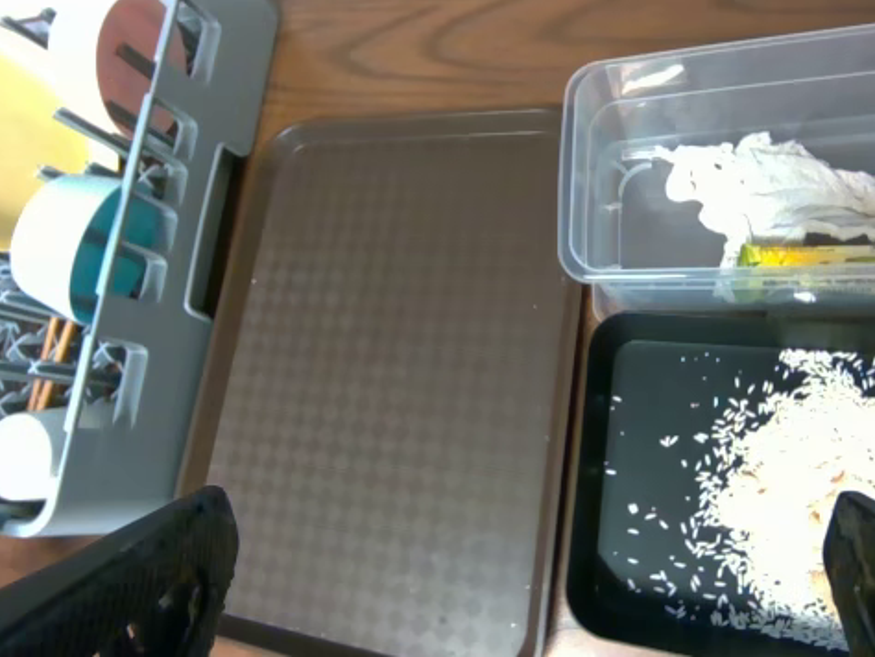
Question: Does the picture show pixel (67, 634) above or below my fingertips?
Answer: below

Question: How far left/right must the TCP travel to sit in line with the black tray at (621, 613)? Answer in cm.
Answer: 5.9 cm to the right

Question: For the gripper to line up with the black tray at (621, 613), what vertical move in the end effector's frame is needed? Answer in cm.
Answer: 24.0 cm down

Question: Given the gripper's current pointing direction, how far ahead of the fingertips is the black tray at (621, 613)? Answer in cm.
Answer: about 18.5 cm

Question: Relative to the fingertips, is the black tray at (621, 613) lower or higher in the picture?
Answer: lower

